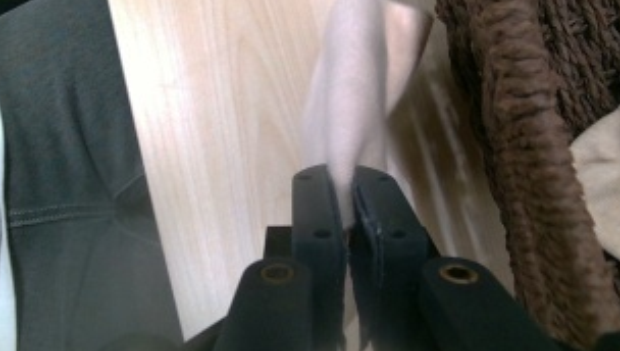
Input: From this vantage point, how far off is the woven basket wall at [506, 115] in cm? Round it. Digits only.
Output: 10
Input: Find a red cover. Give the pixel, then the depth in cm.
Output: Red cover not found
Input: how far is the spot at pixel [417, 164] from the spot at pixel [431, 80] in real life
Answer in cm. Round it. Digits only.
Output: 4
Input: At what distance from the camera does the cloth at [357, 84] appear in cm? Round it. Digits only.
Output: 11
